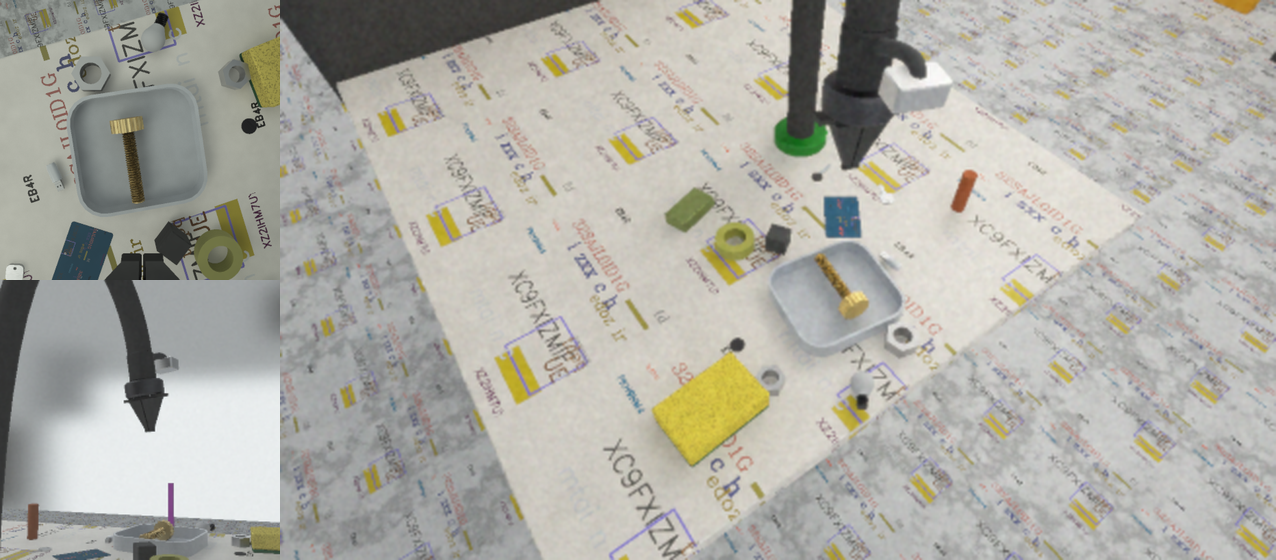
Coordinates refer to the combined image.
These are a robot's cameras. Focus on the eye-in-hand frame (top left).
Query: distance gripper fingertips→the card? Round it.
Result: 24 centimeters
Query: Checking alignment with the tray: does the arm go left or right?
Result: right
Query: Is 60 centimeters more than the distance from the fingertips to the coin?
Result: yes
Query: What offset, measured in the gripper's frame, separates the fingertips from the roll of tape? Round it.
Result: right 10 centimeters; down 15 centimeters; forward 19 centimeters
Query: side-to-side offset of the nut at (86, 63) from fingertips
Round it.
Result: left 7 centimeters
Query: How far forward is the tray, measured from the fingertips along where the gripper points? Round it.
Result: 21 centimeters
